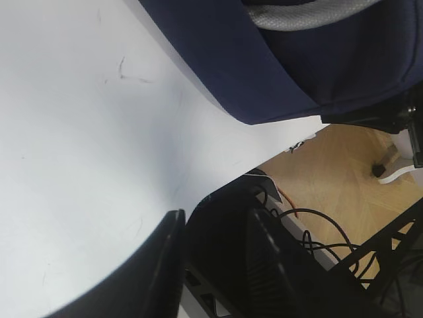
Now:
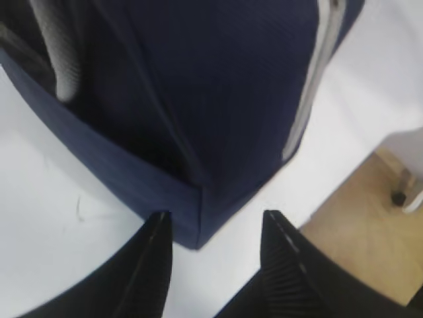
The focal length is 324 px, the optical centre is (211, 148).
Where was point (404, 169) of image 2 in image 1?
[392, 145]
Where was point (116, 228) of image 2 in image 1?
[150, 93]
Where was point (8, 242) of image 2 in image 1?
[55, 78]
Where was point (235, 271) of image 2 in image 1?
[241, 160]
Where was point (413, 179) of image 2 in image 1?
[397, 156]
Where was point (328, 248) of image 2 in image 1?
[302, 196]
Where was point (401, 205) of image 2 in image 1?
[378, 175]
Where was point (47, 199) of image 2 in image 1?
[95, 49]
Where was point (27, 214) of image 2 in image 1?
[76, 57]
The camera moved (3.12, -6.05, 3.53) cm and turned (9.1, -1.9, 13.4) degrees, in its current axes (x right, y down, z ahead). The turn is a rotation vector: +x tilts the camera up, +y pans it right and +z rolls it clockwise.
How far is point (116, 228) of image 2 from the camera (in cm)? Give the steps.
In image 1: (150, 93)
Lens distortion: small
With the camera's turn undone = (150, 93) rotated by (-9.1, 1.9, -13.4) degrees = (157, 159)
Parallax in y = 159 - 228 = -69 px
Pixels from centre = 159 - 148 = 11 px
Depth = (focal length × move down - pixels from centre × move ahead) / parallax = (324 × (-6.05) - 11 × 3.53) / (-69) = (-1960.2 - 38.83) / (-69) = -1999.03 / (-69) = 29.0 cm
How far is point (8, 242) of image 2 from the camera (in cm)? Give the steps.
In image 1: (55, 78)
Lens distortion: small
With the camera's turn undone = (55, 78) rotated by (-9.1, 1.9, -13.4) degrees = (64, 166)
Parallax in y = 166 - 242 = -76 px
Pixels from centre = 166 - 148 = 18 px
Depth = (focal length × move down - pixels from centre × move ahead) / parallax = (324 × (-6.05) - 18 × 3.53) / (-76) = (-1960.2 - 63.54) / (-76) = -2023.74 / (-76) = 26.6 cm
